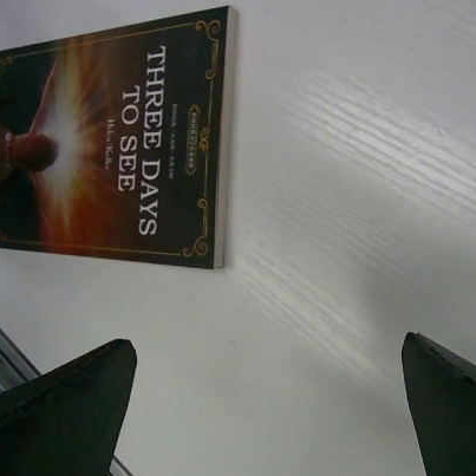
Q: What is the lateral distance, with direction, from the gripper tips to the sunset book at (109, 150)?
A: 10.3 centimeters left or so.
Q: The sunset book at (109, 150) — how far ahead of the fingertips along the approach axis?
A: Approximately 17.2 centimeters.
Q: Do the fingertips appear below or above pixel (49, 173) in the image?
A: The fingertips appear below pixel (49, 173) in the image.
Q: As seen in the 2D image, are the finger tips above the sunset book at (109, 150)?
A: No.
